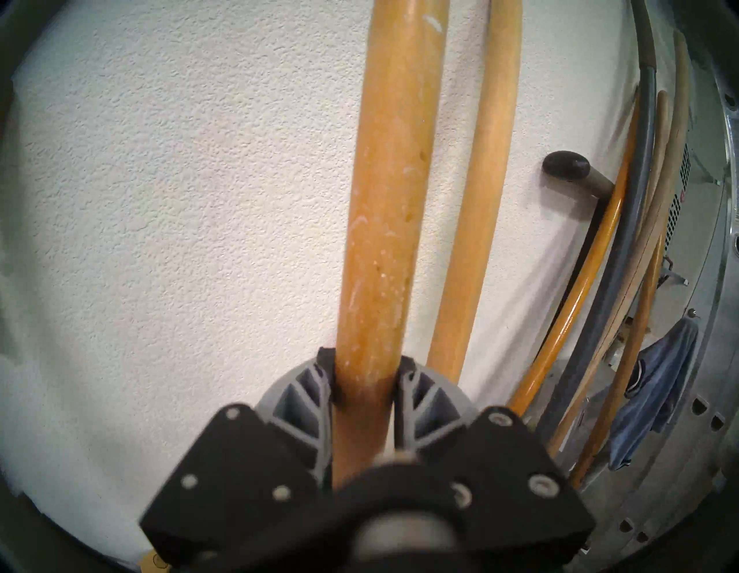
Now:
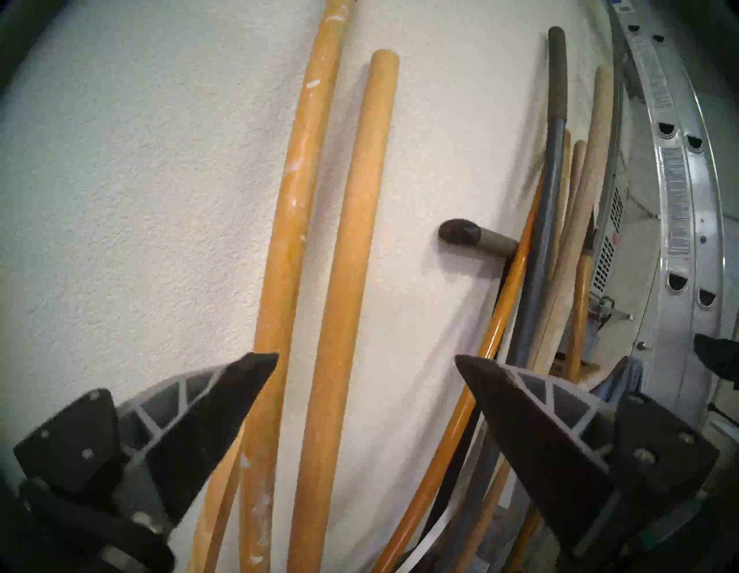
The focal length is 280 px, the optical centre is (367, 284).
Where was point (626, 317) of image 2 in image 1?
[681, 281]
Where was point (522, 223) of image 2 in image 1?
[615, 167]
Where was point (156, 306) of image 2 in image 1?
[283, 223]
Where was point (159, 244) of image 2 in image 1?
[289, 157]
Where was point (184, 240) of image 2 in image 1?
[314, 154]
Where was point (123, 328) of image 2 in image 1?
[249, 245]
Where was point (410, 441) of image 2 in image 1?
[482, 376]
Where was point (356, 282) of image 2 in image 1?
[492, 203]
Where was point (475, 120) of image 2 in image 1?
[578, 54]
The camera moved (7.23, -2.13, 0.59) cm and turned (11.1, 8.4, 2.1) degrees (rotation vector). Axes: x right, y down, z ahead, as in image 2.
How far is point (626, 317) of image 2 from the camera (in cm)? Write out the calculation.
Match in image 1: (681, 281)
Lens distortion: too large to triangulate
Estimated depth ≈ 192.1 cm
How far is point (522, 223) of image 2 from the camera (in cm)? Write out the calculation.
Match in image 1: (615, 167)
Lens distortion: too large to triangulate
Estimated depth ≈ 53.0 cm
